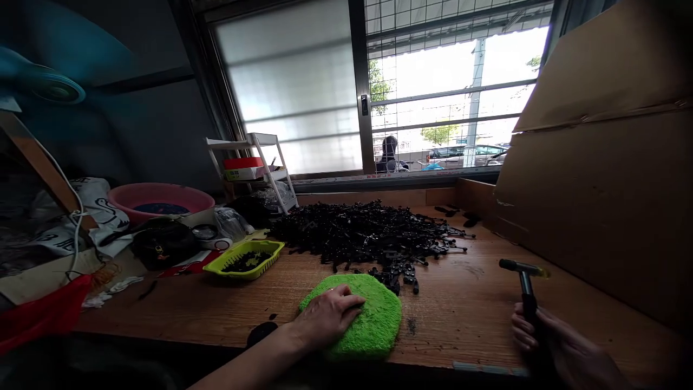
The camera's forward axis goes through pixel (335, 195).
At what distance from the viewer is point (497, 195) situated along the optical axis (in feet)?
1.997

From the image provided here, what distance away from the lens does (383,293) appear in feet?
1.163

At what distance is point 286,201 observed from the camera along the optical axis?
0.931m

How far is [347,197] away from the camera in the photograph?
988 millimetres

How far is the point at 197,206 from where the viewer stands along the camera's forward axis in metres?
0.942

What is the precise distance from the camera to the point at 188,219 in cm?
73.7

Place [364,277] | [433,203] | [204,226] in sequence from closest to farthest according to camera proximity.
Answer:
[364,277] < [204,226] < [433,203]

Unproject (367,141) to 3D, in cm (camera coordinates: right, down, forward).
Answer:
(17.2, -38.4, 90.6)

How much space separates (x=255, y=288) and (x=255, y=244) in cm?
20.6

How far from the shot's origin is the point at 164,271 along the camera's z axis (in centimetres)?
57.1

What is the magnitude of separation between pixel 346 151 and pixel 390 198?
45.3 centimetres

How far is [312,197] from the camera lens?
101.7 centimetres

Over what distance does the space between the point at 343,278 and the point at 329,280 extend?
3.4 centimetres

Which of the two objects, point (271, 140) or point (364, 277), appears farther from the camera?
point (271, 140)

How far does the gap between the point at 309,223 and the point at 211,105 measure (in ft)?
3.296

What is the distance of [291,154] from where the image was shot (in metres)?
1.069

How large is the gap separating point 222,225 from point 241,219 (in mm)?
76

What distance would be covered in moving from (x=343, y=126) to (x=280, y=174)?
1.664 feet

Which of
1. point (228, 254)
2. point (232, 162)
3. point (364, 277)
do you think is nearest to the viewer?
point (364, 277)

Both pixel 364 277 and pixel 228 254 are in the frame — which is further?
pixel 228 254

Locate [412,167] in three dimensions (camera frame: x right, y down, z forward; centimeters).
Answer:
(84.3, -42.1, 186.5)

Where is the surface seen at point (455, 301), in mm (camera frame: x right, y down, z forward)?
(246, 287, 349)

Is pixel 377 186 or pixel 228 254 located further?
pixel 377 186
